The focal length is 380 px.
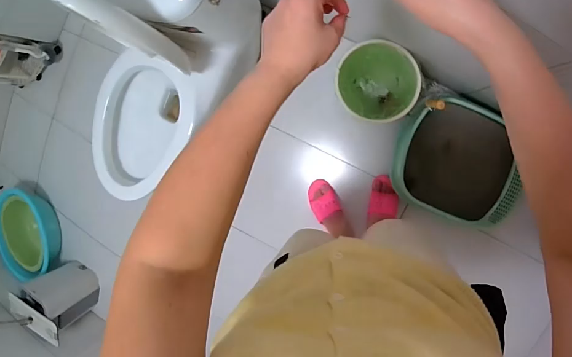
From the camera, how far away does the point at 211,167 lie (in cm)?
29.6

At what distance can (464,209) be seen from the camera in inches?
44.92

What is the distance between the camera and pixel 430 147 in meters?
1.20

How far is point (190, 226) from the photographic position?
0.28 m

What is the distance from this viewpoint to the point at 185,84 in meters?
1.00

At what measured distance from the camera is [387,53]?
97.5 centimetres

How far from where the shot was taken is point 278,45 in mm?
341

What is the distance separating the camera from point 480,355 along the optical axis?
217 mm

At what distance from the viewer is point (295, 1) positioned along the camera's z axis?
341mm
